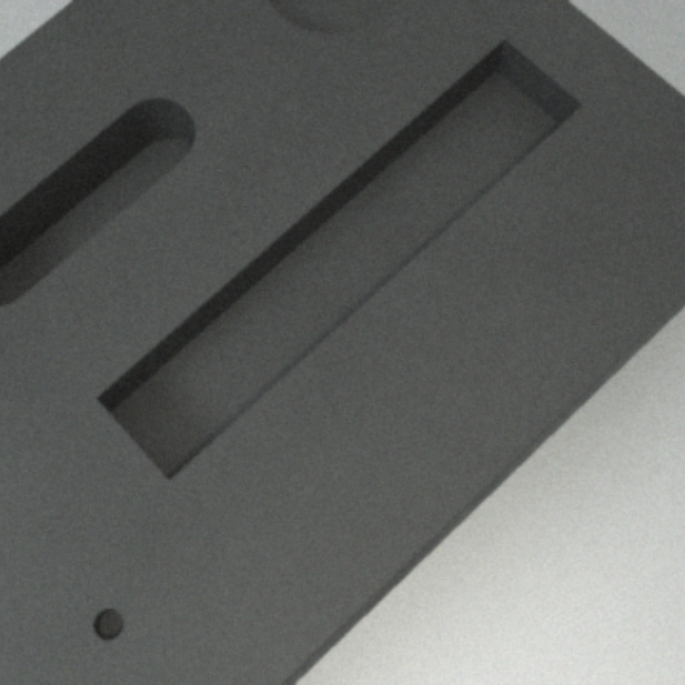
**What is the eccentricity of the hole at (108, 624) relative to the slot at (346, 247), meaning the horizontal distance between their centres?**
9.4 cm

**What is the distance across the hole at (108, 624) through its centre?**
0.6 cm

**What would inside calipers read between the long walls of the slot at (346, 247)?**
2.4 cm

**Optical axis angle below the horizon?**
73 degrees

